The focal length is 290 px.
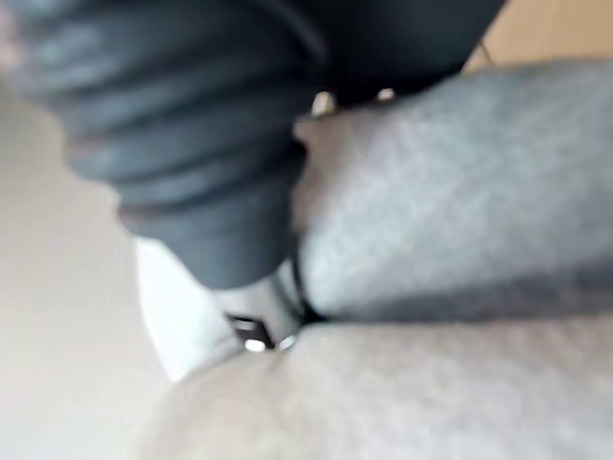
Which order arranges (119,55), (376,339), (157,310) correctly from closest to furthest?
(119,55) → (376,339) → (157,310)

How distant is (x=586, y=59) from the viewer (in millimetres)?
62

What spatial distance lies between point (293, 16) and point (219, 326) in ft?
0.263

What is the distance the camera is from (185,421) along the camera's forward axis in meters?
0.080

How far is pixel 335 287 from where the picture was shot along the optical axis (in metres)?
0.073

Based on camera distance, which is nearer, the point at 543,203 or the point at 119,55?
the point at 119,55

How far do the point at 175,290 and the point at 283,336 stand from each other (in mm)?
35

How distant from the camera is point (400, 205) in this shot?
6.5 centimetres

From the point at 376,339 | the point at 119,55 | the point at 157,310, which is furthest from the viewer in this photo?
the point at 157,310

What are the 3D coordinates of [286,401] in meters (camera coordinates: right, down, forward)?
(-0.003, 0.034, 0.062)

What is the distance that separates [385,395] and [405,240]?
0.032 meters

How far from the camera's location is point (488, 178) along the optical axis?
7.0cm

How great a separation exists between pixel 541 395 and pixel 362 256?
0.127 ft

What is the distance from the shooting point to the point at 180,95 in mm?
47

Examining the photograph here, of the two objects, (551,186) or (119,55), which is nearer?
(119,55)

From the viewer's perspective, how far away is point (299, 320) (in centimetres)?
8.1

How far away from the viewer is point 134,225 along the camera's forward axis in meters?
0.062

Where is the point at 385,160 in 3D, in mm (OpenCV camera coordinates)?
(20, -18, 66)

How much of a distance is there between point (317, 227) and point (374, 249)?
14 millimetres

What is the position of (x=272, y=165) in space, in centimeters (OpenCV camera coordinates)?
(-0.5, -1.5, 5.7)

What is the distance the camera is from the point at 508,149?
7.0cm

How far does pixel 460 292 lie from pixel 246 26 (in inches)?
2.63

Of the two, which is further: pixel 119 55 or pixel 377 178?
pixel 377 178
